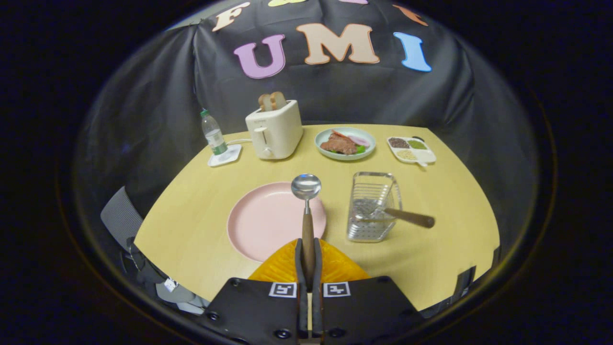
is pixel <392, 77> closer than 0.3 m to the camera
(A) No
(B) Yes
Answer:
(A)
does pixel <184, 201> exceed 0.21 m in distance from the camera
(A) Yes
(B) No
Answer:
(A)
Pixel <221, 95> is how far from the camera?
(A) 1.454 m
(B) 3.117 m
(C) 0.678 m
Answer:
(C)
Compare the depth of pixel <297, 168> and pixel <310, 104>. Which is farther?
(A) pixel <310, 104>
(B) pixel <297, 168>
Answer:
(A)
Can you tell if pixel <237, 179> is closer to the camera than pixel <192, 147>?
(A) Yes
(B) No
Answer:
(A)
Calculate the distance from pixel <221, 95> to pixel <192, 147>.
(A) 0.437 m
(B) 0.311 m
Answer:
(A)
